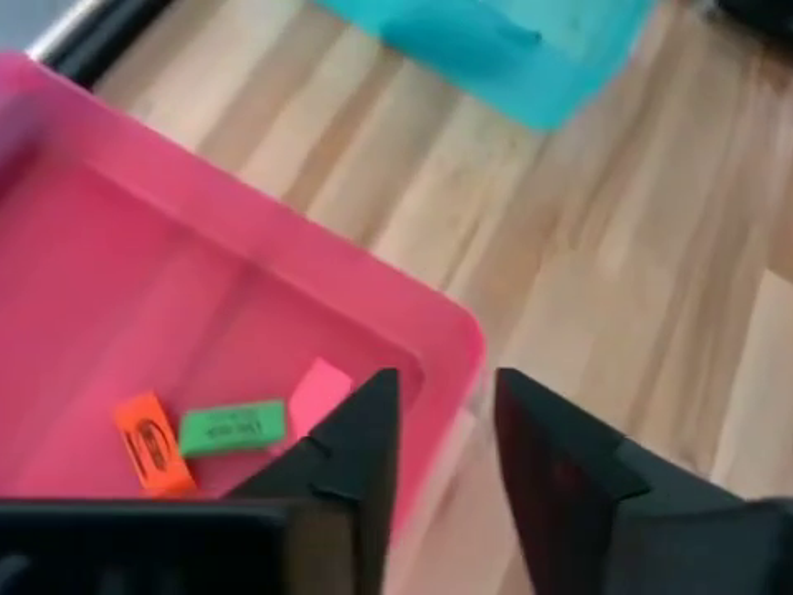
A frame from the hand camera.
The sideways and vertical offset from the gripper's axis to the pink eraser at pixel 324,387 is 2.0 inches left and 3.0 inches down.
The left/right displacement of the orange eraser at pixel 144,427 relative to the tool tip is 5.2 inches left.
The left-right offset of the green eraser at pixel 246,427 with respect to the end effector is 3.4 inches left.
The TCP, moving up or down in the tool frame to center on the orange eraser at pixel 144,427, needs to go 3.3 inches down.
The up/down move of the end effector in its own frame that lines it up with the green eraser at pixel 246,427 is 3.3 inches down.
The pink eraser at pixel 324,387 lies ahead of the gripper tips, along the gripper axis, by 5.5 inches.
